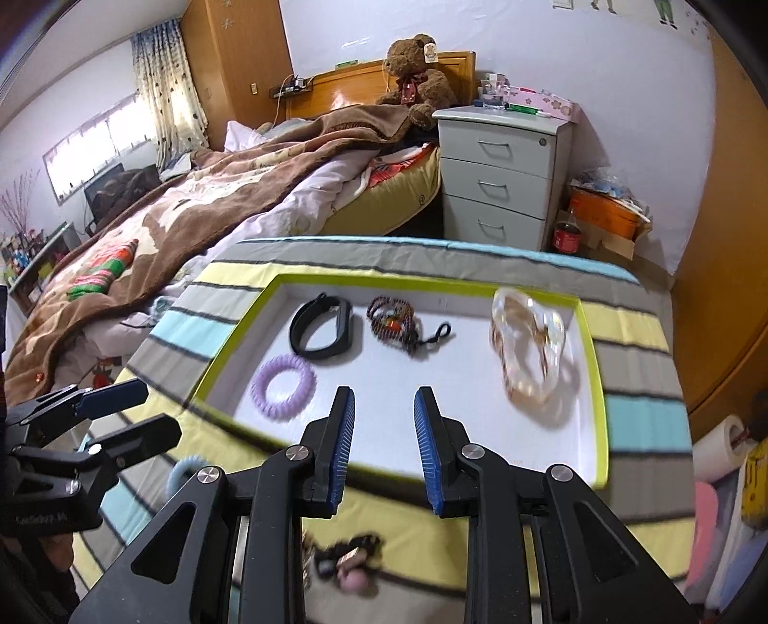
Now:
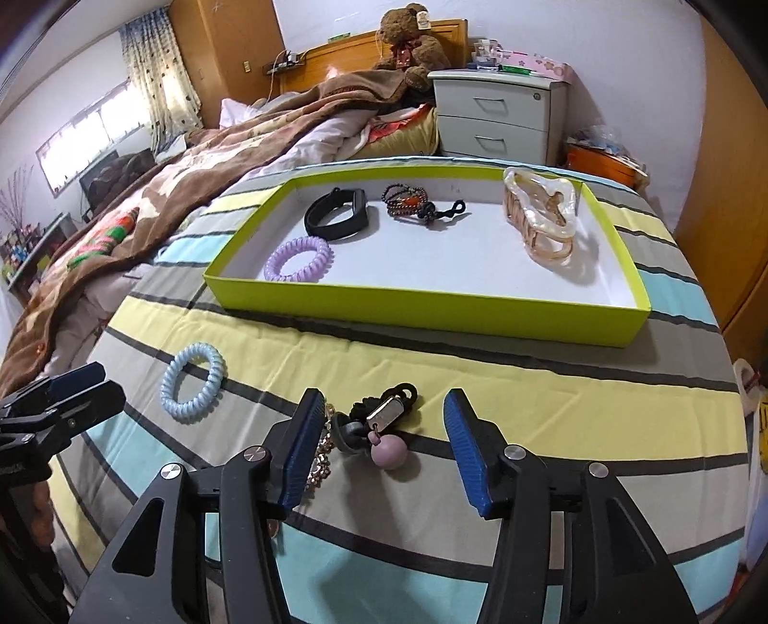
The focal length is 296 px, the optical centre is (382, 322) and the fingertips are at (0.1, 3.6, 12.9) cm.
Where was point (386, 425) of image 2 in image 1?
[353, 565]
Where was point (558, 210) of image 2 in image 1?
[543, 350]
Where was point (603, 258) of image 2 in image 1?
[582, 392]
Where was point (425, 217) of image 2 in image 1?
[407, 343]
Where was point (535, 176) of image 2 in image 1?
[527, 298]
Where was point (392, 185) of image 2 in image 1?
[378, 297]
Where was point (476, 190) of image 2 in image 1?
[464, 304]
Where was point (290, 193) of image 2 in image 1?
[277, 289]
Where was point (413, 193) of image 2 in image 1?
[398, 311]
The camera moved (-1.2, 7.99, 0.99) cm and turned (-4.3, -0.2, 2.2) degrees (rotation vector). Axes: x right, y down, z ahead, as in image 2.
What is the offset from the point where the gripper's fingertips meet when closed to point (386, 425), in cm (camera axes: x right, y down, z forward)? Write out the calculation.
Same point in image 1: (353, 565)
Lens distortion: too large to triangulate
Estimated depth: about 11.9 cm
Right of the camera: about 0.2 cm
Down from the camera: about 4.3 cm
From the fingertips = (right, down, depth) - fingertips = (0.2, 4.3, 11.9) - (0.1, 3.6, 12.9) = (0.1, 0.7, -1.0) cm
Between the fingers? yes
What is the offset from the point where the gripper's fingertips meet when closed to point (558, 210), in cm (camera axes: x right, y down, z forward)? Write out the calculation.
Same point in image 1: (543, 350)
Lens distortion: too large to triangulate
Estimated depth: about 16.9 cm
Right of the camera: about 12.3 cm
Down from the camera: about -7.8 cm
From the fingertips = (right, down, depth) - fingertips = (12.3, -7.8, 16.9) - (0.1, 3.6, 12.9) = (12.2, -11.4, 4.0) cm
Between the fingers? no
